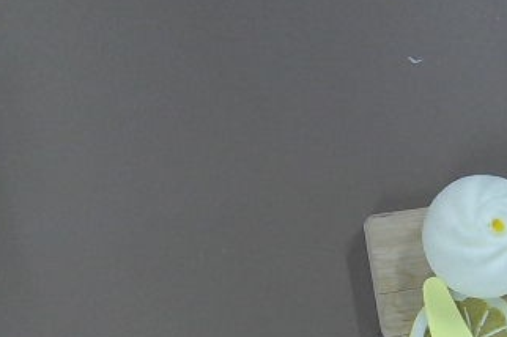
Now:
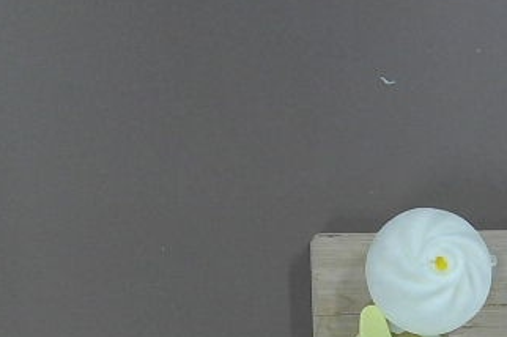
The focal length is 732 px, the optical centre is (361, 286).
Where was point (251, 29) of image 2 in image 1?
[276, 27]
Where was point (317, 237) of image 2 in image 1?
[370, 218]
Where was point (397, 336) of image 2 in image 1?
[461, 303]
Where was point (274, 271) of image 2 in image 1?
[331, 258]
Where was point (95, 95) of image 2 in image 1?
[137, 111]
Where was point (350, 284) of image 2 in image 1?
[408, 260]
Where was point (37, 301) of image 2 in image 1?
[110, 316]
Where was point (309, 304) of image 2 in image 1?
[369, 285]
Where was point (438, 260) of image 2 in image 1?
[495, 223]
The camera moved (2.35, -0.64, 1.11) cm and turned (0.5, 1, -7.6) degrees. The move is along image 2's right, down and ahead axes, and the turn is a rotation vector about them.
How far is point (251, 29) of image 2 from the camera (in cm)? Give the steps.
In image 1: (276, 27)
Lens distortion: small
Without the rotation = (276, 27) rotated by (-0.5, -1, 7.6) degrees = (298, 24)
Shift in x = 298 - 251 = 47 px
Pixels from centre = 298 - 361 = -63 px
Depth = (focal length * move right - pixels from centre * move ahead) / shift = (732 * 2.35 - (-63) * 1.11) / 47 = (1720.2 - (-69.93)) / 47 = 1790.13 / 47 = 38.1 cm
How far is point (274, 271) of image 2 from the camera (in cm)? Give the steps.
In image 1: (331, 258)
Lens distortion: small
Without the rotation = (331, 258) rotated by (-0.5, -1, 7.6) degrees = (322, 260)
Shift in x = 322 - 274 = 48 px
Pixels from centre = 322 - 361 = -39 px
Depth = (focal length * move right - pixels from centre * move ahead) / shift = (732 * 2.35 - (-39) * 1.11) / 48 = (1720.2 - (-43.29)) / 48 = 1763.49 / 48 = 36.7 cm
